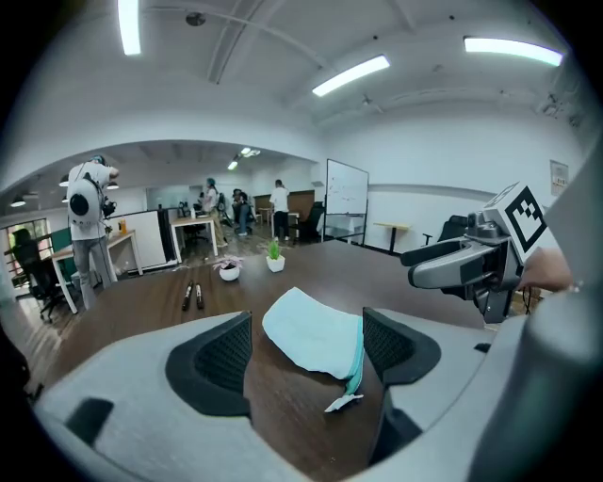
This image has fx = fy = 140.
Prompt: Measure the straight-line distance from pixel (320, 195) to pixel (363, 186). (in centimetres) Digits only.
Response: 131.4

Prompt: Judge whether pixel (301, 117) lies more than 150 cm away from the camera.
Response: Yes.

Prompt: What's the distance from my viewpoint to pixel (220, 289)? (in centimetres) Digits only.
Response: 36.7

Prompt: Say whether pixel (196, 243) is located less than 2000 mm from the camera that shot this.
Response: No.

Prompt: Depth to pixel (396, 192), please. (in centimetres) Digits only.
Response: 241.5

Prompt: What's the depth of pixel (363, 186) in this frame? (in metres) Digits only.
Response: 2.637

